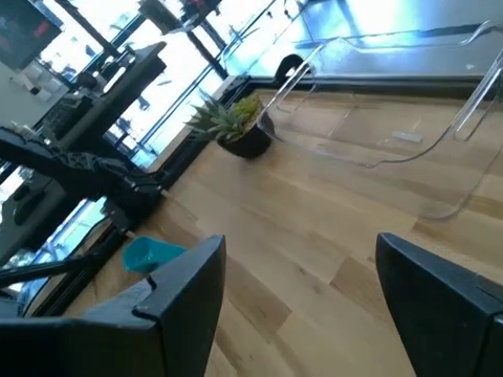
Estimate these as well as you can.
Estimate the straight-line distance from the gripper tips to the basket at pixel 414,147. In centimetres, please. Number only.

34.7

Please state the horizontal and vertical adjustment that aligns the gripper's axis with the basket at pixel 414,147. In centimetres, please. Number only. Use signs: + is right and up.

[16.0, -4.0]

